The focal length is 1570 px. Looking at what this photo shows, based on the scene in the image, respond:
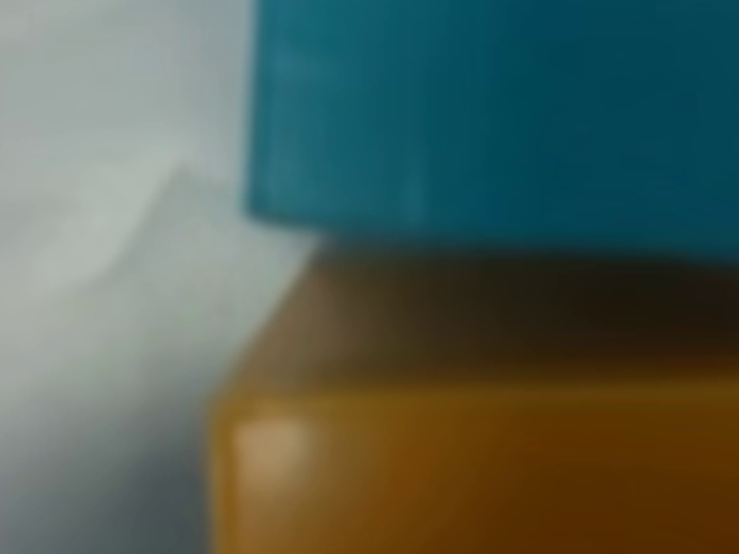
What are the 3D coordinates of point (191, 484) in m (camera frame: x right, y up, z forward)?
(-0.015, -0.017, 0.133)

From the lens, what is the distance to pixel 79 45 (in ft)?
0.420

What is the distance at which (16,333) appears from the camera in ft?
0.434

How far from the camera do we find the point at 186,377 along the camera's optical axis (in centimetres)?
13.2

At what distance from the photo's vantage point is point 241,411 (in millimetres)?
81

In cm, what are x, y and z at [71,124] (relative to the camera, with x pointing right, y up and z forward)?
(-2.4, 1.2, 12.9)

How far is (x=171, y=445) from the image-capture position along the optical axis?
0.133 m

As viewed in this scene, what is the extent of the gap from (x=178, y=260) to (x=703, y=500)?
0.199 ft

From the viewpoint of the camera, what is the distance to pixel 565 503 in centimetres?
8.1

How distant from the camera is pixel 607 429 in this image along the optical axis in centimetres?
8.0

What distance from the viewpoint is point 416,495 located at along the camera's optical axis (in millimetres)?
82

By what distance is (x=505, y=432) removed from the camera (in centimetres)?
8.1

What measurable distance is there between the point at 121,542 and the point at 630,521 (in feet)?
0.208

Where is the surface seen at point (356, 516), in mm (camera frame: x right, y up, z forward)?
(-1, -13, 83)
